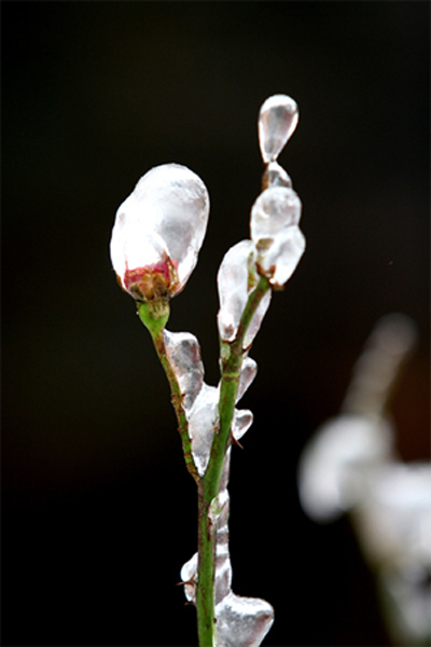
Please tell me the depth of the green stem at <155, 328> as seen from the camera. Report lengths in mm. 210 millimeters
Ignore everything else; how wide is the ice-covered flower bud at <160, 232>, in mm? 17 millimeters
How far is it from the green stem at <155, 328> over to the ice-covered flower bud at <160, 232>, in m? 0.018 meters
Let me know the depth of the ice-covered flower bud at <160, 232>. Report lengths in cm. 20.9 centimeters
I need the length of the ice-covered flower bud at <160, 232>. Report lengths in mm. 27 millimeters
